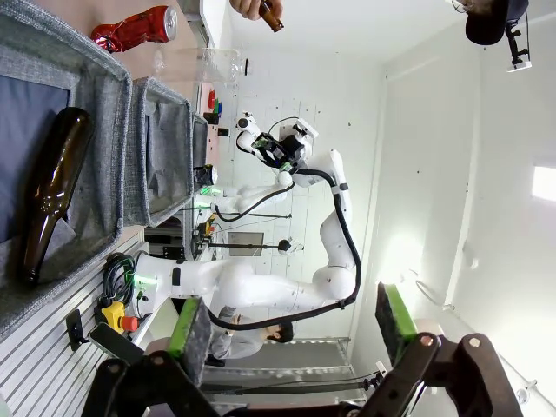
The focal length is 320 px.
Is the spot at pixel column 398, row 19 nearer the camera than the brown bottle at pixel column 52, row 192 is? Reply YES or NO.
NO
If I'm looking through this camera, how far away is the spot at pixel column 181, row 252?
6.6 feet
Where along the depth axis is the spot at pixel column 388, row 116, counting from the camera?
10.9 feet
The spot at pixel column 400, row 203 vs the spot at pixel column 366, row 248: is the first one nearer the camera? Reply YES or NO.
YES
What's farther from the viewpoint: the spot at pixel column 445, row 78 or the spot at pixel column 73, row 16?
The spot at pixel column 445, row 78
